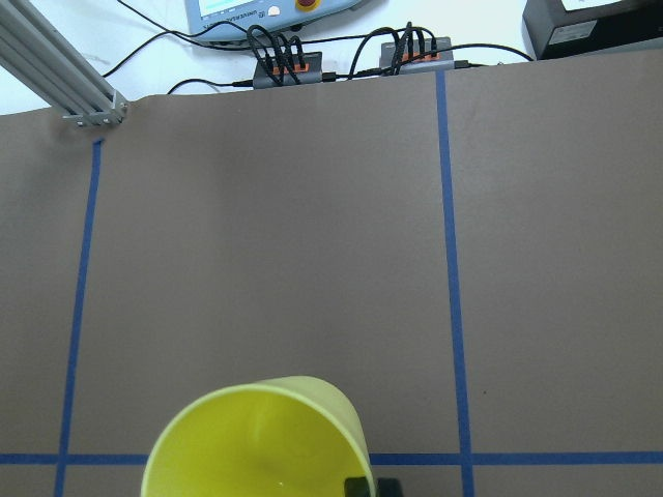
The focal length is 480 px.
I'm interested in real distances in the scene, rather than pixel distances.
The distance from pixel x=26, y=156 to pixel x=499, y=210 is 21.9 inches.
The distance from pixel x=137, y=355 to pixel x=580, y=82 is 21.7 inches.
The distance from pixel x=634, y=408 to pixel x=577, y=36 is 17.1 inches.
